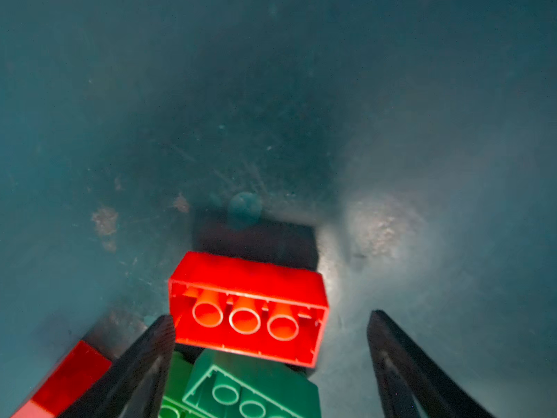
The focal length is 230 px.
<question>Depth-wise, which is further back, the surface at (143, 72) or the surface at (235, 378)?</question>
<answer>surface at (235, 378)</answer>
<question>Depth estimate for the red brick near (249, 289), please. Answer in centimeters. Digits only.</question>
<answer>9.3</answer>
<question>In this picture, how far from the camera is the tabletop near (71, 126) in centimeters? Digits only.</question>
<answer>9.0</answer>
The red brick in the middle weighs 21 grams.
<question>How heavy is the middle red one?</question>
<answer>21 grams</answer>
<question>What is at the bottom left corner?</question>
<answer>It is part of a red toy block.</answer>
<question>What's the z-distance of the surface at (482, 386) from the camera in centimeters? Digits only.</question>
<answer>13.9</answer>
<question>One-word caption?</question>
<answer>Bricks</answer>
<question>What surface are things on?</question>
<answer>A dark, worn blue-green surface</answer>
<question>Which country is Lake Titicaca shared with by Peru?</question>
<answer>Peru shares Lake Titicaca with Bolivia.</answer>
